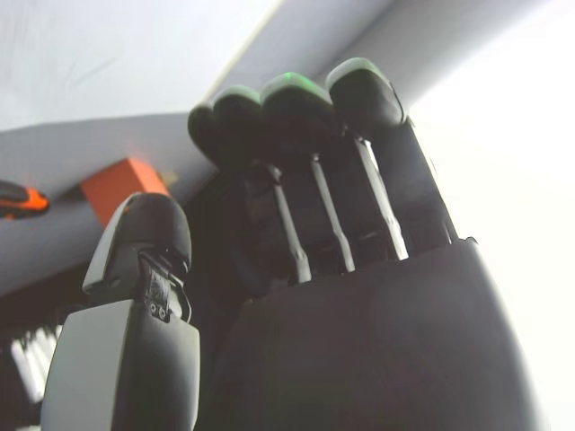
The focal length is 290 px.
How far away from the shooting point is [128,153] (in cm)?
30.0

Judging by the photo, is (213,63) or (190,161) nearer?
(213,63)

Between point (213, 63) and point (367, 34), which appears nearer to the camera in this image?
point (213, 63)

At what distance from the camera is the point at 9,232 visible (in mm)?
318

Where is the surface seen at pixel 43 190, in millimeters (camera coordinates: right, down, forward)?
(-254, -37, 280)

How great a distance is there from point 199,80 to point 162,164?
16.3 centimetres

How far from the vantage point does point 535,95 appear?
281 millimetres

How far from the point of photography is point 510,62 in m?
0.275

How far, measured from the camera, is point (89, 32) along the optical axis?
0.147 metres

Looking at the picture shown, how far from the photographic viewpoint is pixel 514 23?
0.260 m

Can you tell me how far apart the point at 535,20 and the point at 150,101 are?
334 millimetres

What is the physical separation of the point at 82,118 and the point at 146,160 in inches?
5.08

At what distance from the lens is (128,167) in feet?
1.006

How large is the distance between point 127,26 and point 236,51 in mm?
90

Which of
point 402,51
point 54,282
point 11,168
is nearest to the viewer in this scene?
point 11,168

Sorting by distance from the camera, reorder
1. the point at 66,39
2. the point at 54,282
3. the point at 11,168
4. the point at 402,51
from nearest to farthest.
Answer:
the point at 66,39
the point at 11,168
the point at 402,51
the point at 54,282

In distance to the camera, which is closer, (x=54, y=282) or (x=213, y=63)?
(x=213, y=63)

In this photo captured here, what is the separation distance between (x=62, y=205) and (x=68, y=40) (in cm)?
25.1

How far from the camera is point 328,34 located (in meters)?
0.282

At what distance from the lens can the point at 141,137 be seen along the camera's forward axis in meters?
0.281

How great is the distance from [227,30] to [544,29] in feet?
0.889

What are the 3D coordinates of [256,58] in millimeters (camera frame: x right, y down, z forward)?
(-44, -148, 255)

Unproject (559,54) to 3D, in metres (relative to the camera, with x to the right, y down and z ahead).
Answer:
(0.225, -0.157, 0.257)
